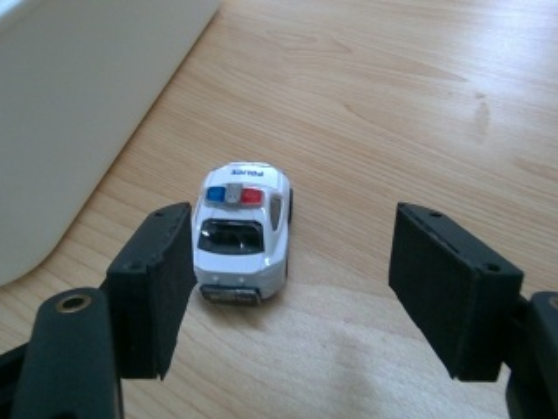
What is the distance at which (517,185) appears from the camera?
0.604 ft

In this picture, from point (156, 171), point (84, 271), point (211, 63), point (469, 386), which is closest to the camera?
point (469, 386)

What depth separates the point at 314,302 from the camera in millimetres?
154

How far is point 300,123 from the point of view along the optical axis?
0.211 m

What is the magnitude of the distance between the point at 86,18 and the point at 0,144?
0.193 ft

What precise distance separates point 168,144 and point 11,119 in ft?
0.282

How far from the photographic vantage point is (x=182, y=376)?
138mm

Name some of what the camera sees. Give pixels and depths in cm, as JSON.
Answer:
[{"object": "toy police car", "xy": [243, 229], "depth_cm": 13.7}]

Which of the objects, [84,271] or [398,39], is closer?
[84,271]

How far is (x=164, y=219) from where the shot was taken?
88 mm

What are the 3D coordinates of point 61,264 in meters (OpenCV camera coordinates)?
(-0.098, 0.025, 0.165)

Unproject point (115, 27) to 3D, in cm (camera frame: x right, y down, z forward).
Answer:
(-7.2, -8.1, 16.3)

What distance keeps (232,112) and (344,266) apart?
0.365 feet

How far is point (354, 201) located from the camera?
18.1 centimetres

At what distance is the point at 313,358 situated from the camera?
142 millimetres

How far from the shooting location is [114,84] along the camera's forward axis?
177 millimetres

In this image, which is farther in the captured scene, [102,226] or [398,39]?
[398,39]

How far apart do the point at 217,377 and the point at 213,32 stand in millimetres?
228
